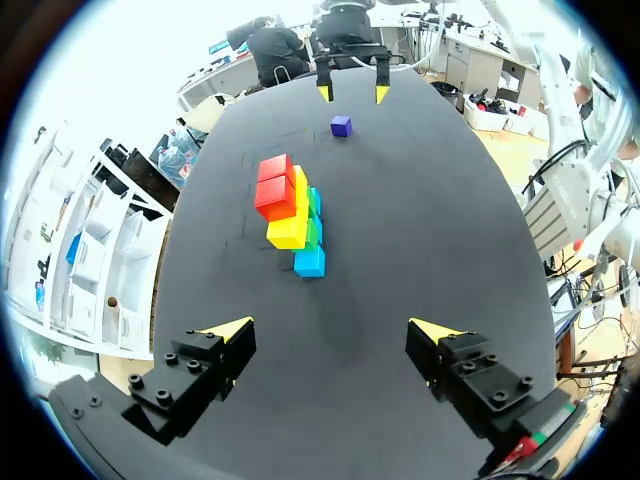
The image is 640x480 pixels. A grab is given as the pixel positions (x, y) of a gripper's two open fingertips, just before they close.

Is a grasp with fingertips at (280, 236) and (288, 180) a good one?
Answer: No

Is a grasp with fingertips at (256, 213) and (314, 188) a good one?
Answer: Yes

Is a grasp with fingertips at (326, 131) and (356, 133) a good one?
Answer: Yes

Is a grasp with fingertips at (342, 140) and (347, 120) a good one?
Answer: Yes

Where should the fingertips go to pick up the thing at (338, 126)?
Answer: [[330, 129], [355, 130]]

